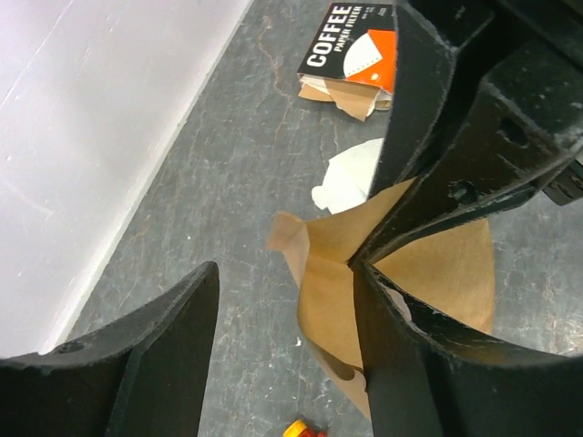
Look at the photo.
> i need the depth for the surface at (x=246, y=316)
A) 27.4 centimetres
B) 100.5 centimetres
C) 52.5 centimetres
C) 52.5 centimetres
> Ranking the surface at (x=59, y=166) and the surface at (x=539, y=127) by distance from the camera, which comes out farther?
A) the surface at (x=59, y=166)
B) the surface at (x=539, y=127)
A) the surface at (x=59, y=166)
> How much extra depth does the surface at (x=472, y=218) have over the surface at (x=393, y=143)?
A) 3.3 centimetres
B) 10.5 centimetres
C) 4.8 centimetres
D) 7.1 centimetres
A) 3.3 centimetres
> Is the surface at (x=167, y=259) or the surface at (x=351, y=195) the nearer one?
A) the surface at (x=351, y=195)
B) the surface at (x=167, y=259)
A) the surface at (x=351, y=195)
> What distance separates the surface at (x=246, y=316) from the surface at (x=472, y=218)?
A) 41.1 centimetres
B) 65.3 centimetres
A) 41.1 centimetres
